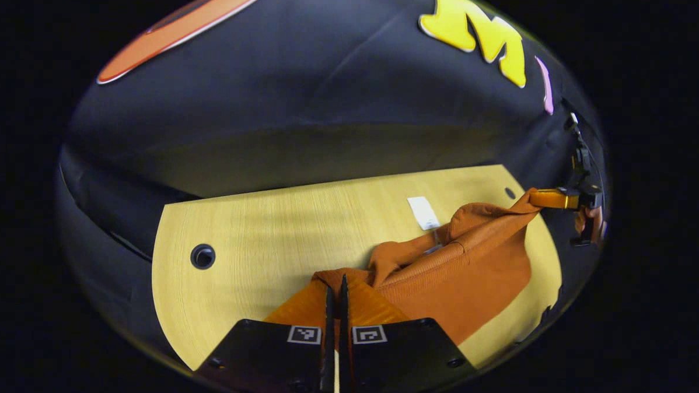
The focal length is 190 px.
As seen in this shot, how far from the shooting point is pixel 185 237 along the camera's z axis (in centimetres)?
23.8

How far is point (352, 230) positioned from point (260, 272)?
166 millimetres

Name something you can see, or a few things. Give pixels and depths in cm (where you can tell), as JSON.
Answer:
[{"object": "white paper tag", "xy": [424, 213], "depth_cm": 36.0}, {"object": "wooden table", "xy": [260, 230], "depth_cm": 27.9}, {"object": "rust-orange knit garment", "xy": [469, 277]}]

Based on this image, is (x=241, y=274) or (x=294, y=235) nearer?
(x=241, y=274)

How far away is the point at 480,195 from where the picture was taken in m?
0.43

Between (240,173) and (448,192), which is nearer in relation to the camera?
(240,173)

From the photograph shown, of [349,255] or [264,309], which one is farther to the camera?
[349,255]

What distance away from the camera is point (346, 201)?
347mm

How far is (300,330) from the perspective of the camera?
0.06 meters

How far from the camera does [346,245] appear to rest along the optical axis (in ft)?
0.94

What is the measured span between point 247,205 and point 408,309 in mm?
325

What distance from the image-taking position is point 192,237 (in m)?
0.24

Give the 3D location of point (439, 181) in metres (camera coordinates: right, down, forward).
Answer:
(0.232, -0.045, 0.440)

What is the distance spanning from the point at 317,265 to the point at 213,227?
0.663 ft

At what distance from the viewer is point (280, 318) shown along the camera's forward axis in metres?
0.08

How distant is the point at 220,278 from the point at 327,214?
0.724 feet

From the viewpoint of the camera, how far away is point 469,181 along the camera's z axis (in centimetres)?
46.2

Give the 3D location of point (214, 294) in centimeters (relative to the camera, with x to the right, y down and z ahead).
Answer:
(-20.0, 16.7, 18.7)
